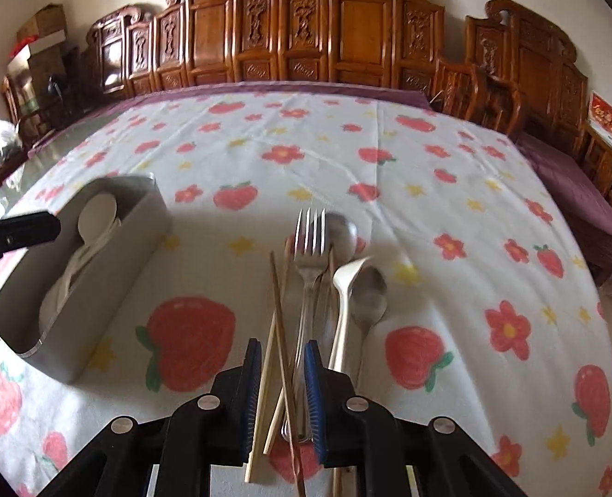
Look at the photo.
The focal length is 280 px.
**Report the depth value at the point at 145,58. Use a full sentence.**
The camera sees the point at 145,58 at a depth of 112.8 cm.

**Which sits further from the lens, the point at 353,414 or the point at 451,173? Use a full sentence.**
Measured from the camera, the farther of the point at 451,173 and the point at 353,414 is the point at 451,173.

**In this picture, how far from the camera is the point at 171,477? Use a full sentence.**
Seen from the camera, the point at 171,477 lies at a depth of 4.0 cm.

**From this vantage point, how far off is the point at 404,89? Use a full sentence.**
From the lens, the point at 404,89 is about 102.2 cm away.

**Depth to the point at 377,133, please. Use a full sentence.**
The camera is separated from the point at 377,133 by 42.8 cm.

**Calculate the distance from the point at 145,58 to the point at 171,477. Use a full sentence.**
The 3D distance between the point at 145,58 and the point at 171,477 comes to 177.7 cm.

